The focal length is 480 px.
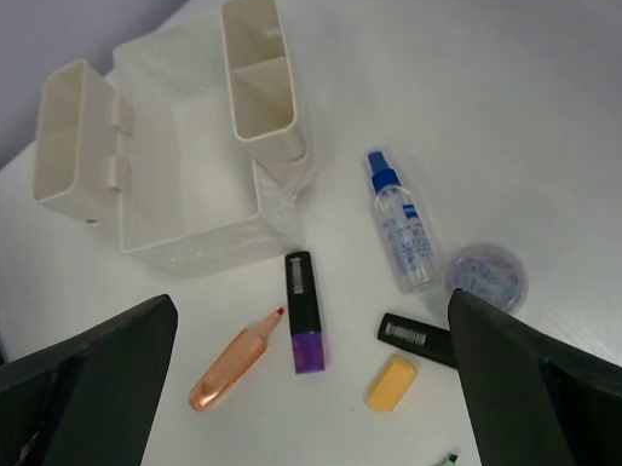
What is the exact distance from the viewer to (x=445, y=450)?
35.4 cm

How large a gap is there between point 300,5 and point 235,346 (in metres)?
0.361

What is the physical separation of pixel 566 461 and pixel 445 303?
318 mm

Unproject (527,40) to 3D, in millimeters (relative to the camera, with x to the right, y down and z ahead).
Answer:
(197, -175, 428)

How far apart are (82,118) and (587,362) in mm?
373

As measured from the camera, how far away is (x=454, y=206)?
40.5cm

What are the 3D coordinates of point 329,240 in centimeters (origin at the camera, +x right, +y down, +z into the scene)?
(1.7, 0.7, 43.0)

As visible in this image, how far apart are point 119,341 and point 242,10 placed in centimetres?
31.9

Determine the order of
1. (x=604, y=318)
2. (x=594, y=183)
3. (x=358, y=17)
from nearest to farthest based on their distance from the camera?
1. (x=604, y=318)
2. (x=594, y=183)
3. (x=358, y=17)

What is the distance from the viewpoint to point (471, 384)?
0.412 feet

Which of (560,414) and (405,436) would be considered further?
(405,436)

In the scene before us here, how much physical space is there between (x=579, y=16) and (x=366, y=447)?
0.417 meters

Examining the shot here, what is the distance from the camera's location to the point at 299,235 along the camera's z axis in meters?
0.422

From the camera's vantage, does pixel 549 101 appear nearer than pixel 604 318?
No

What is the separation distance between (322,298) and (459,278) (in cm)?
12.0

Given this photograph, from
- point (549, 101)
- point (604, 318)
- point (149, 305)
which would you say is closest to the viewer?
point (149, 305)

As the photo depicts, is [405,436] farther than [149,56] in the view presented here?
No

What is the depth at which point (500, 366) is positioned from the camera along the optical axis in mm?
104

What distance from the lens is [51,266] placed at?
0.519 meters

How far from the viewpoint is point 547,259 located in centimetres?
37.0

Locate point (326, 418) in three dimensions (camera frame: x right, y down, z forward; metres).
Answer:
(0.013, 0.152, 0.388)

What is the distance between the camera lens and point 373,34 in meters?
0.477

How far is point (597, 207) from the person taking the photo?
14.56 inches
